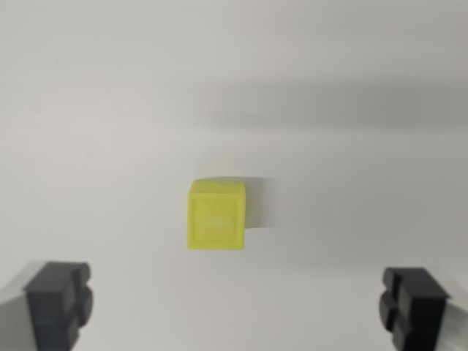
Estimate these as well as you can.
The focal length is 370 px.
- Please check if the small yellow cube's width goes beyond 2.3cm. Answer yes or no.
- yes
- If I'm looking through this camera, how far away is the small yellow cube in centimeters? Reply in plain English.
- That's 34.1cm.
